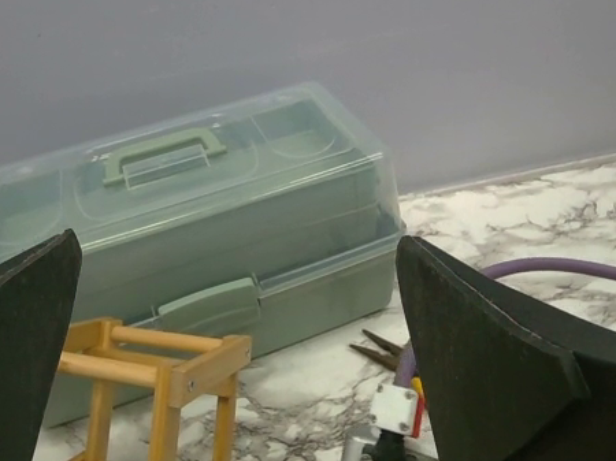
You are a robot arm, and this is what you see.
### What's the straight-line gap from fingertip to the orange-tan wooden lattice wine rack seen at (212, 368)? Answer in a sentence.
The gap between the jaw tips and the orange-tan wooden lattice wine rack seen at (212, 368) is about 21.8 cm.

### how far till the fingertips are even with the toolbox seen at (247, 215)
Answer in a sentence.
Measured along the approach axis, the fingertips are short of the toolbox seen at (247, 215) by 20.1 cm.

